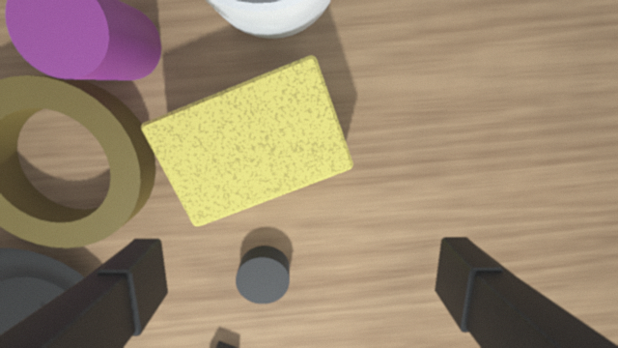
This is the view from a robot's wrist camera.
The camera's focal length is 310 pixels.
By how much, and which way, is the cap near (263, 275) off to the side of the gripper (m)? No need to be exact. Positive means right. -0.03
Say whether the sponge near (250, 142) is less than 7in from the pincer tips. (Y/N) Y
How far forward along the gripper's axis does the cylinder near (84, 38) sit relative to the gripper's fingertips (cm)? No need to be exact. 6
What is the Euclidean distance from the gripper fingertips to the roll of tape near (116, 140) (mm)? 157
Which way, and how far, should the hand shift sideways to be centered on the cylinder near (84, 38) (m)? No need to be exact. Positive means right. -0.10
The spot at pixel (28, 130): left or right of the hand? left
